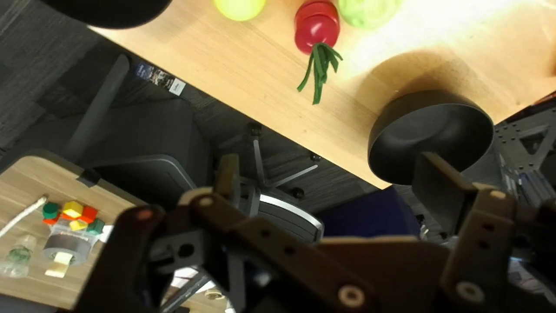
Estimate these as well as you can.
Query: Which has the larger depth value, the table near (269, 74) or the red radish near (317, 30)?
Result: The table.
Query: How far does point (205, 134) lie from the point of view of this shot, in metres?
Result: 1.681 metres.
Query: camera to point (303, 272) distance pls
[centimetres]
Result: 7.4 centimetres.
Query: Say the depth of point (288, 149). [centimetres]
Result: 176.9 centimetres.
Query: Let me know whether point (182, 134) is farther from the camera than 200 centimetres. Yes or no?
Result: No.
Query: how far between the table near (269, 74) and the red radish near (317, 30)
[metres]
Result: 0.114 metres.
